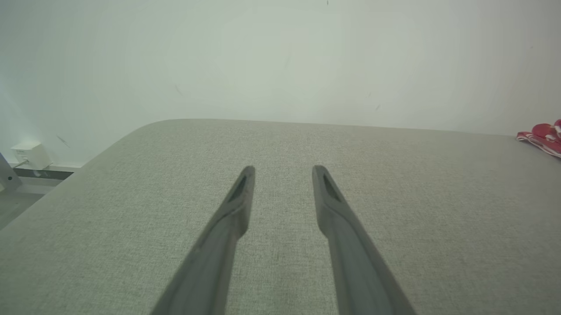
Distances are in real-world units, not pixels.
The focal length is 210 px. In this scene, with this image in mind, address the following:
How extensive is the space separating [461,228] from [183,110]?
0.700 m

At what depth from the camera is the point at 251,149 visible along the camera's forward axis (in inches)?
13.82

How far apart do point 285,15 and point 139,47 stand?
0.404m

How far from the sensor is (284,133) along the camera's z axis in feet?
1.363

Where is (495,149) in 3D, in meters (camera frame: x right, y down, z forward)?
(0.420, -0.034, 0.396)

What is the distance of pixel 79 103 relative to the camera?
0.648 metres

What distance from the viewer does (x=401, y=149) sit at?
366 millimetres

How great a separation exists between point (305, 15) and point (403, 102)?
367mm

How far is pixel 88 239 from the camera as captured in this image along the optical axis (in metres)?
0.211

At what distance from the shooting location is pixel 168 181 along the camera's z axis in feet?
0.935

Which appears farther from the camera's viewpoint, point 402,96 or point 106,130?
point 106,130

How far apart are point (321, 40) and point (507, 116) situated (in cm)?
62.3

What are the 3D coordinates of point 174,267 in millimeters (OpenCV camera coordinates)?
(-97, 92, 189)

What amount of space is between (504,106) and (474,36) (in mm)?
248

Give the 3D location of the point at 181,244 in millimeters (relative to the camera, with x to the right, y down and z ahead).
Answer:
(-99, 78, 208)

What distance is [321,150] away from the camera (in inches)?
13.90

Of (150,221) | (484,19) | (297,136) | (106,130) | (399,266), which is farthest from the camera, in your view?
(106,130)

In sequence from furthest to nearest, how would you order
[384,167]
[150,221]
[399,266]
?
[384,167], [150,221], [399,266]

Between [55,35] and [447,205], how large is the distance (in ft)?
3.221

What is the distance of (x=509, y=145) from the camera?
420mm

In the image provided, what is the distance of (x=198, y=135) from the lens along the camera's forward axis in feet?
1.332

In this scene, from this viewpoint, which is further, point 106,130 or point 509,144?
point 106,130

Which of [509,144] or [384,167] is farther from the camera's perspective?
[509,144]
